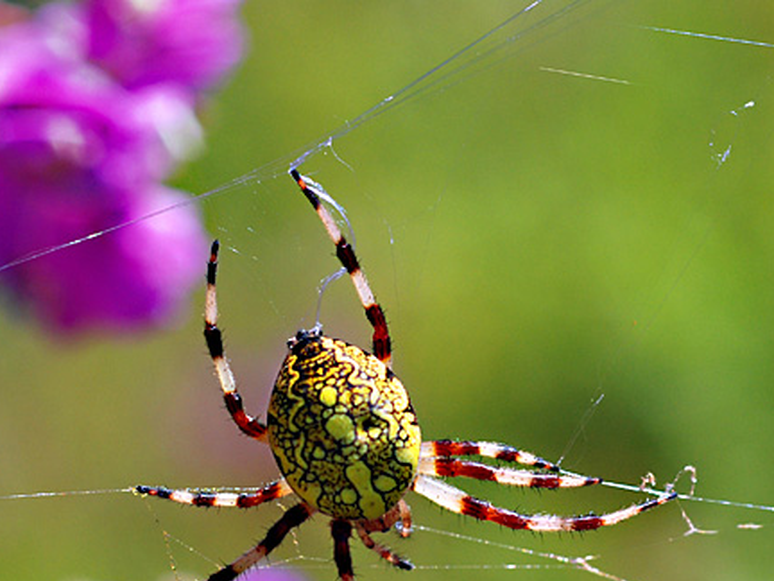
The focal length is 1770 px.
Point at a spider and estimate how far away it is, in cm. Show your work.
Position in the image: (359, 443)
Endpoints: (208, 352), (627, 519)
Size in pixels = √((627 - 208)² + (519 - 352)²) = 451 px
Real size ≈ 3.2 cm
Distance from the camera = focal length · real size / size in pixels = 1770 · 3.2 / 451 = 12.6 cm
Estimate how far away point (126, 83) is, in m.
0.123
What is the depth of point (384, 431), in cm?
12.4
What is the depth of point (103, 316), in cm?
13.5
